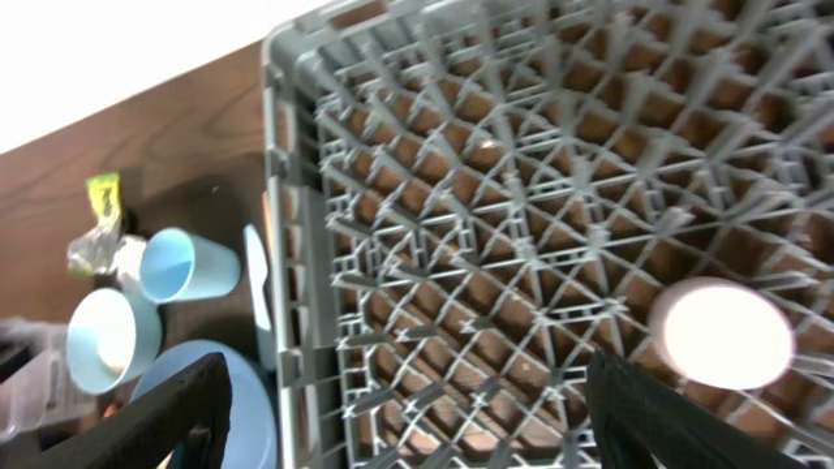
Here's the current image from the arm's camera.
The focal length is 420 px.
To be level with the grey rack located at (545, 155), the gripper must still advance 32 centimetres.
The sideways correction needed to align the end effector with the grey rack is 12 centimetres right.
